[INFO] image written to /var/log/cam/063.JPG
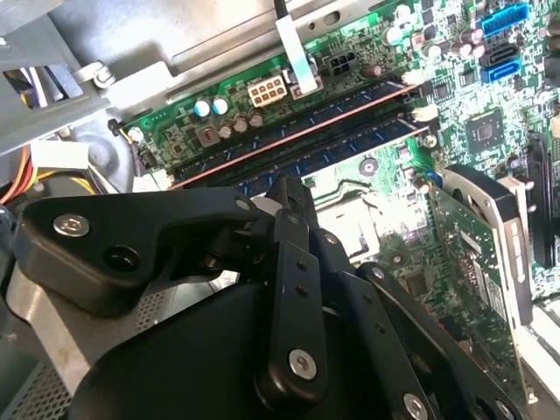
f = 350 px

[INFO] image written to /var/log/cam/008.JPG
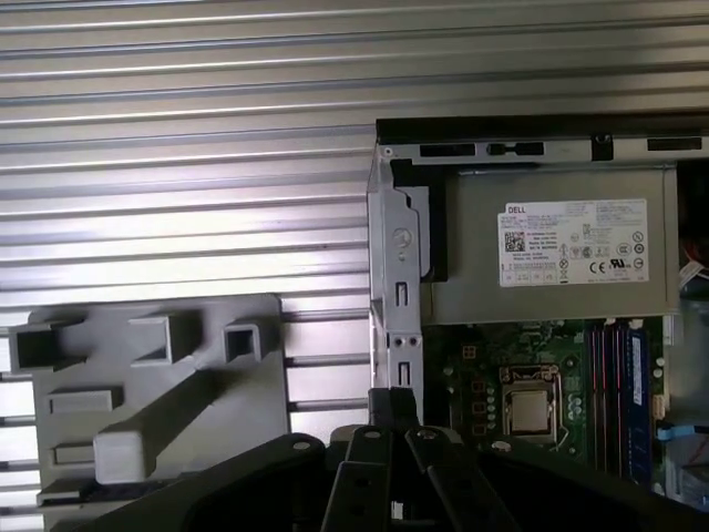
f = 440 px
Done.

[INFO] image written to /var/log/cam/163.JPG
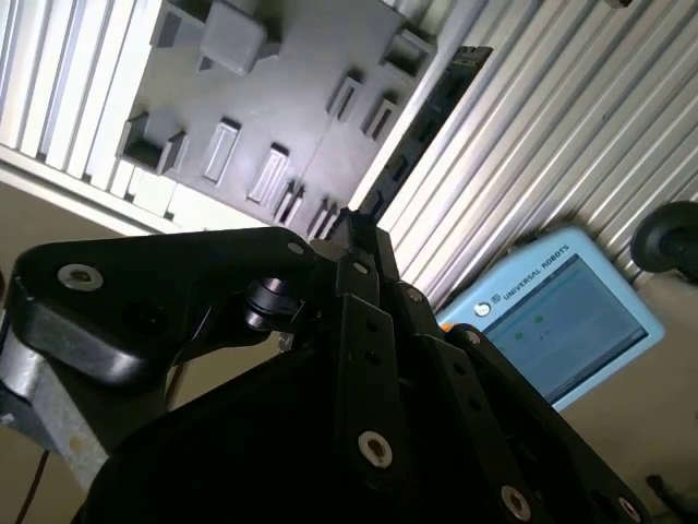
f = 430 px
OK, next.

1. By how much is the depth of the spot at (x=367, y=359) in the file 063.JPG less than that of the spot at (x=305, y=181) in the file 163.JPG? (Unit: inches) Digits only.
13.1
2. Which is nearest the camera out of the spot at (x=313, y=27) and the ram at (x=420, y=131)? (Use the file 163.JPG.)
ram at (x=420, y=131)
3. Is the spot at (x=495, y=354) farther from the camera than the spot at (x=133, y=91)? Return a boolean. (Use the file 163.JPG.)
false
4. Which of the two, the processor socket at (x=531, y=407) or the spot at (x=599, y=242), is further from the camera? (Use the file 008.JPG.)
processor socket at (x=531, y=407)
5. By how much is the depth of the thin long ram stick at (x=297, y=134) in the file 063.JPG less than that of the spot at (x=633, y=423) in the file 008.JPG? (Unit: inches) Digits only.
7.1
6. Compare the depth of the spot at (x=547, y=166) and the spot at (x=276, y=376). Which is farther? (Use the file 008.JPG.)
spot at (x=276, y=376)
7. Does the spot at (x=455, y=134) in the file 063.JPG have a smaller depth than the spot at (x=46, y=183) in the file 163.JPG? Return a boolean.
true
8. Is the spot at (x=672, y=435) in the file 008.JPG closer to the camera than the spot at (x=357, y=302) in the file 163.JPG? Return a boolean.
false
